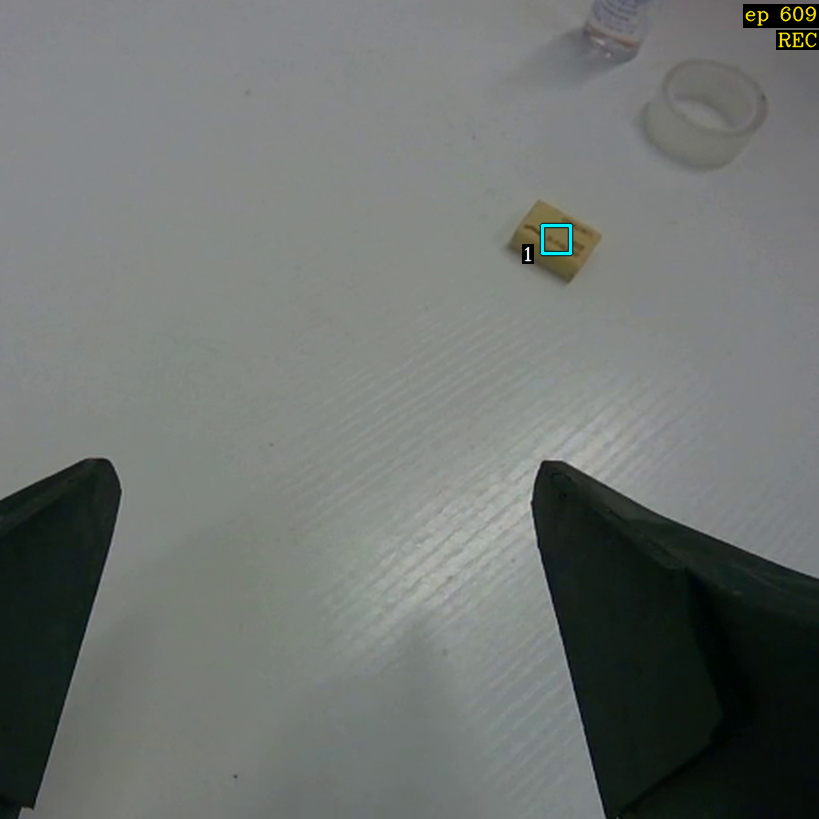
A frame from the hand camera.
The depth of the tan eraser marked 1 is 11.7 inches.
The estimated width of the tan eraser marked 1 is 1.3 inches.
